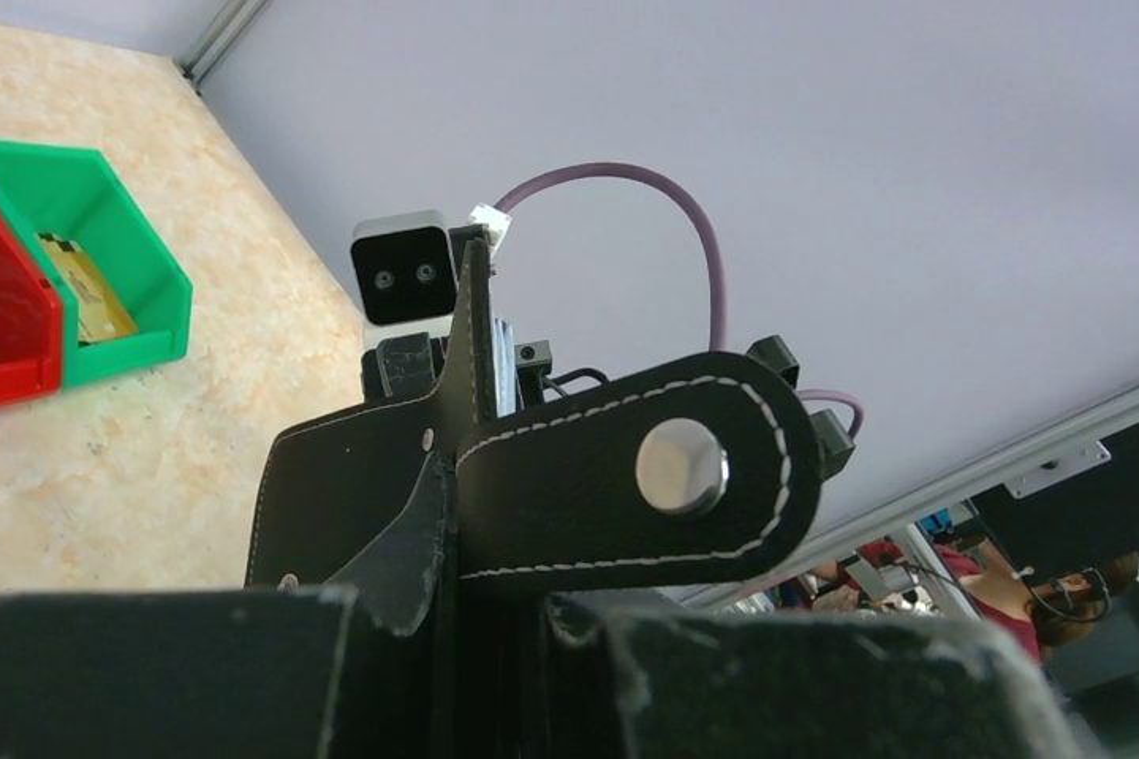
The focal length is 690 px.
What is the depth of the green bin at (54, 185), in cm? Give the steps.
Physical span ≈ 18.3 cm
Edges: (41, 146), (142, 367)
Span in pixels = √((142 - 41)² + (367 - 146)²) = 243 px
Distance from the camera = focal length · physical span / span in pixels = 690 · 18.3 / 243 = 52.0 cm
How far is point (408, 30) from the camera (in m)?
0.869
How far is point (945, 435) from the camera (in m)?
0.811
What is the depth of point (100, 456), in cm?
50.7
